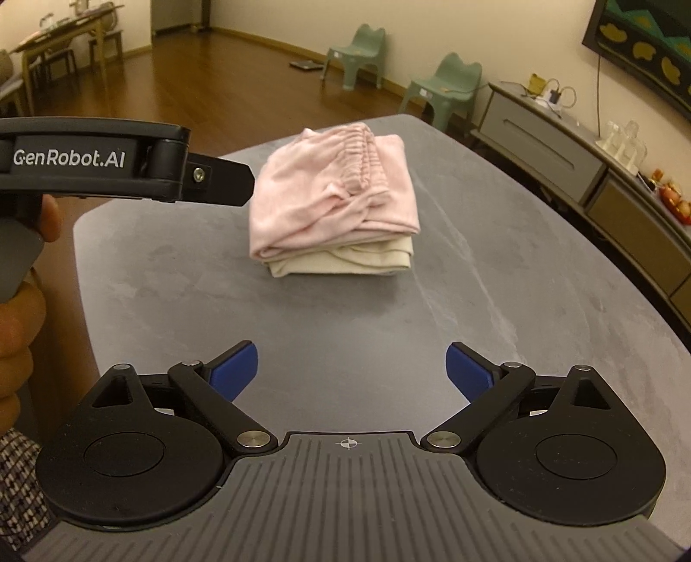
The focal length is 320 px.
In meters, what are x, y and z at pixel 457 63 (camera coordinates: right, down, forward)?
(0.588, -1.215, 1.482)

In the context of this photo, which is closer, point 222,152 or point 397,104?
point 222,152

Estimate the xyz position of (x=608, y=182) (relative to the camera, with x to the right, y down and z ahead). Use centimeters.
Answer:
(104.6, -38.7, 97.9)

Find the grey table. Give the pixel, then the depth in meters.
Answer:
(346,320), 0.309 meters

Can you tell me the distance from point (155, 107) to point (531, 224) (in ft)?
7.121

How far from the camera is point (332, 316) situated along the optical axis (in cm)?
30.9

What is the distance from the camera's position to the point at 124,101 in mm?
1657

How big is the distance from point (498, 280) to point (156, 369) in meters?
0.394

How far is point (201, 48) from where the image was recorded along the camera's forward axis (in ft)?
8.695

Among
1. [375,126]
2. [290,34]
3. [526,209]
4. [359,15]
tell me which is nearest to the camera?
[526,209]

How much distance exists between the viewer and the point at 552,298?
377 millimetres

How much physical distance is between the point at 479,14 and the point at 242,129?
1496 mm

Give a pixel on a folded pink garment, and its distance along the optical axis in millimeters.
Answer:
(333, 195), 282 millimeters

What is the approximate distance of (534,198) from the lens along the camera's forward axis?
0.535 metres

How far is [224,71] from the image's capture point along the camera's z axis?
2065mm

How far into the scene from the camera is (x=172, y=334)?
0.867 ft

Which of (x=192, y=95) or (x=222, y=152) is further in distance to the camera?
(x=192, y=95)

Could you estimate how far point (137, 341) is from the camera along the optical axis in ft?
0.824

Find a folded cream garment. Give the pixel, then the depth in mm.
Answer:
[346, 260], 332 mm

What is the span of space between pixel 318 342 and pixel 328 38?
9.175 feet
